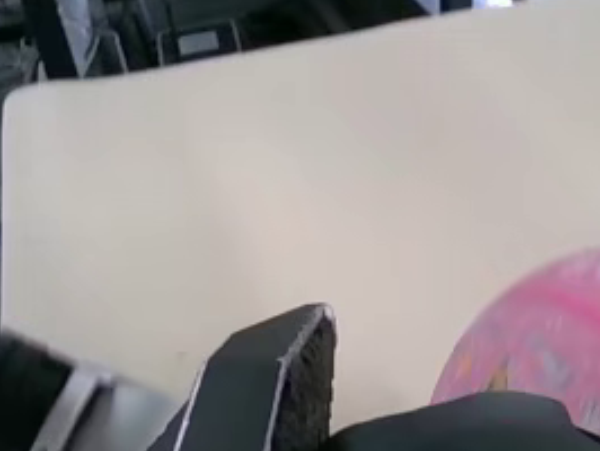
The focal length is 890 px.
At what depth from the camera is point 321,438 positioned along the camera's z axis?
9.1cm

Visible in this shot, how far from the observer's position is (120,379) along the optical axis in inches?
13.73

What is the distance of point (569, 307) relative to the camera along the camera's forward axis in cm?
30.2

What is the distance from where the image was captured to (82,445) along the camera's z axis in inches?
13.12

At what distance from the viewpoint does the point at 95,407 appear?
338 millimetres

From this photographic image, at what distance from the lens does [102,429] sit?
1.103ft

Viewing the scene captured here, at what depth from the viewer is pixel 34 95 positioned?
2.652 ft
